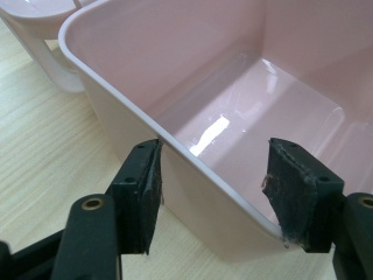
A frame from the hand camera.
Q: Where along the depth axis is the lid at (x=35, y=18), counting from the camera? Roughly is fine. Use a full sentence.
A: The distance between the lens and the lid at (x=35, y=18) is 13 cm.
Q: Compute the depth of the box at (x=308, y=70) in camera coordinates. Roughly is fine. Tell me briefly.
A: The box at (x=308, y=70) is at a depth of 27 cm.
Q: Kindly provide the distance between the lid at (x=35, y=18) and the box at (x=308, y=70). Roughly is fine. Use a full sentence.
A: As the crow flies, the lid at (x=35, y=18) to the box at (x=308, y=70) is 25 cm.
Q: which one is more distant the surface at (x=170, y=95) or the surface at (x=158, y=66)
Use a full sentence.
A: Of the two, the surface at (x=170, y=95) and the surface at (x=158, y=66), the farther is the surface at (x=170, y=95).
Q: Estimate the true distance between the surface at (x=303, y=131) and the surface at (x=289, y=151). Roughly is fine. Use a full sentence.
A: Measured point to point, the surface at (x=303, y=131) and the surface at (x=289, y=151) are 19 cm apart.
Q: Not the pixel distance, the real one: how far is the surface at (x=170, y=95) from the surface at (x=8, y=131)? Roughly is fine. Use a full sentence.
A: The distance separating the surface at (x=170, y=95) and the surface at (x=8, y=131) is roughly 16 cm.
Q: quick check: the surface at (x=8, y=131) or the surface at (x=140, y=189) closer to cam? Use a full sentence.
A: Between the surface at (x=140, y=189) and the surface at (x=8, y=131), the nearer to the camera turns out to be the surface at (x=140, y=189).
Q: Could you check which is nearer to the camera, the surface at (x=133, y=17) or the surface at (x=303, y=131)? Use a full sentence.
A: Between the surface at (x=133, y=17) and the surface at (x=303, y=131), the one that comes first in depth is the surface at (x=133, y=17).
